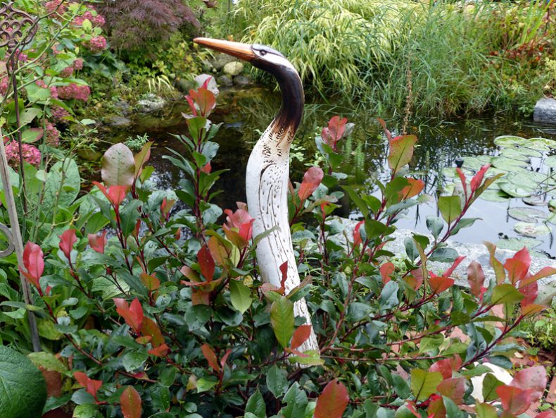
- please estimate depth for the red leaf seen at (33, 263)
- 133 centimeters.
- what depth is the green leaf seen at (282, 320) at
- 125 centimeters.
- depth from camera for the heron sculpture seen at (274, 171)
- 145 centimeters.
- Based on this photo, what's the distance between the red leaf seen at (33, 263) and the heron sculpture seen at (274, 171)?
- 44 centimeters.
- At what distance from the camera does the surface at (270, 157) appear?
- 145 centimeters.
- What's the depth of the surface at (428, 340) in this frame?
- 139 centimeters.
- Is the surface at (274, 202) less than 60 centimeters away from where the picture was taken? (Y/N)
- N.
- Does the gap between the lens and the surface at (286, 320) exceed 89 centimeters? (Y/N)
- Y.
